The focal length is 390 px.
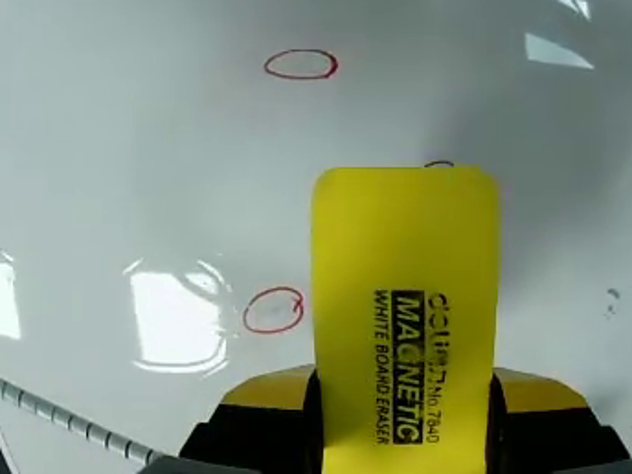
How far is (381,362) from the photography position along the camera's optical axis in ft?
0.297

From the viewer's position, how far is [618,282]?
219 millimetres

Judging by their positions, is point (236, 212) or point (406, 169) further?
point (236, 212)

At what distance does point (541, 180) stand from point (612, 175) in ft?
0.210

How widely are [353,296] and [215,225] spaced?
0.165 m

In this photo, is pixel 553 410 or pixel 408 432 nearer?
pixel 553 410

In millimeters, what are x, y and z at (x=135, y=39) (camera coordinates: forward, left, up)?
(237, 141, 137)

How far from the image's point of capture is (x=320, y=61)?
0.746 ft

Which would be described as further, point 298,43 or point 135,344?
point 135,344

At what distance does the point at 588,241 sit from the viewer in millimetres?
220

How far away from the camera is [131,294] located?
247 millimetres

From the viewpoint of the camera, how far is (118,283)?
0.810 ft

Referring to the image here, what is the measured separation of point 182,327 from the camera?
24.5cm

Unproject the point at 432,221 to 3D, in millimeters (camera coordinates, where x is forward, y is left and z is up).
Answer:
(87, -27, 4)

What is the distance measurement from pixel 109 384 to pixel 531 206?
33.2cm

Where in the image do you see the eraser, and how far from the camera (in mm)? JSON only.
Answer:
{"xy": [408, 309], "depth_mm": 89}

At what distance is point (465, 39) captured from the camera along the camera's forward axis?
218 millimetres

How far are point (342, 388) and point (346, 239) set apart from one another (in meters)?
0.038
